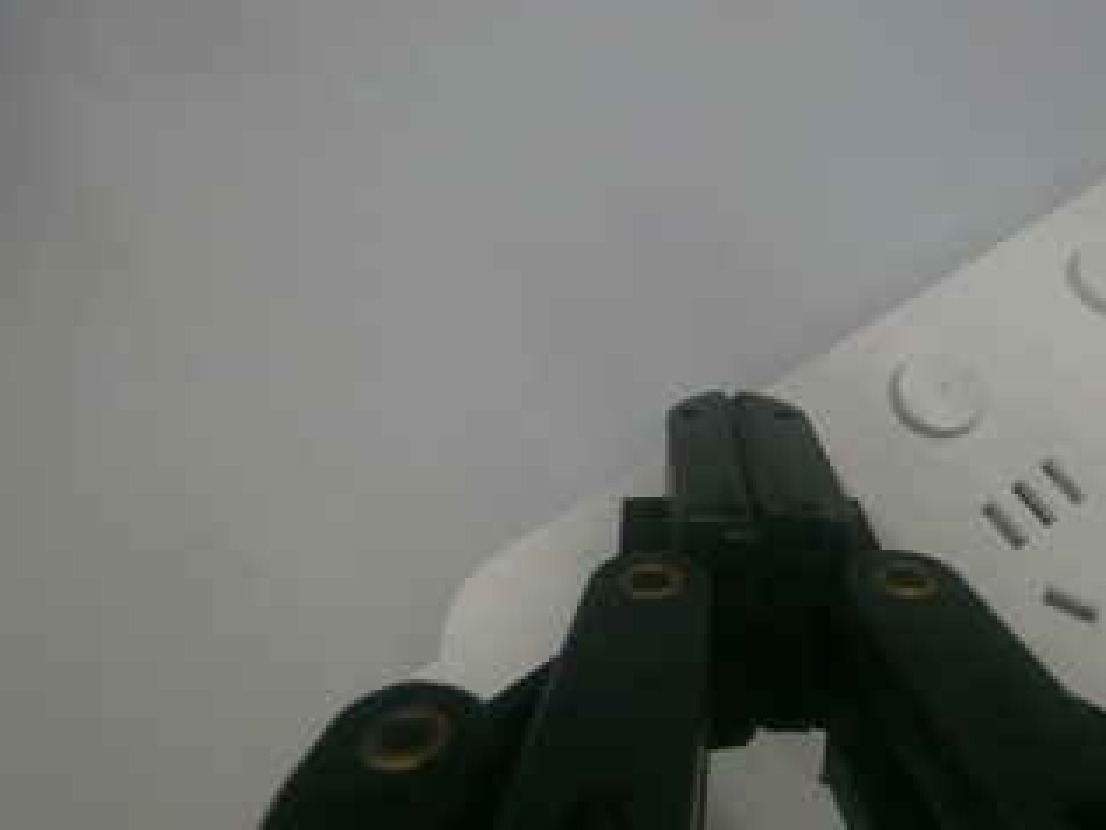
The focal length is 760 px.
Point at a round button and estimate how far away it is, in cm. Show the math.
Position in the image: (939, 397)
Edge pixels: (894, 393), (981, 393)
Apparent span = 981 - 894 = 87 px
Actual span ≈ 1.4 cm
Depth = focal length · actual span / apparent span = 760 · 1.4 / 87 = 12.2 cm
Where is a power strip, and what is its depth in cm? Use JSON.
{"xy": [1097, 418], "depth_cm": 12.2}
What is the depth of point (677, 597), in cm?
6.7
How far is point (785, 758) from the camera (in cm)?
8.3
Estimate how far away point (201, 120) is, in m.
0.189
